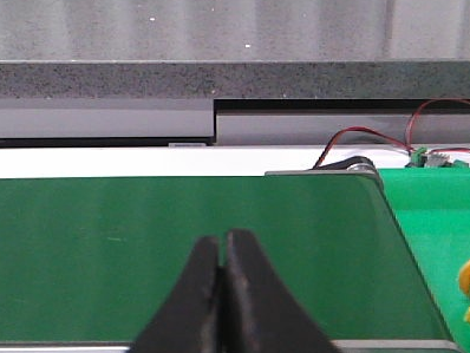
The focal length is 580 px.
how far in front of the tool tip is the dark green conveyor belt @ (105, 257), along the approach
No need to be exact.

173 mm.

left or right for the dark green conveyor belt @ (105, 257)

Left.

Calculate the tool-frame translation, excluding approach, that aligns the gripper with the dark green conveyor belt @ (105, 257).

66 mm to the left, 111 mm down.

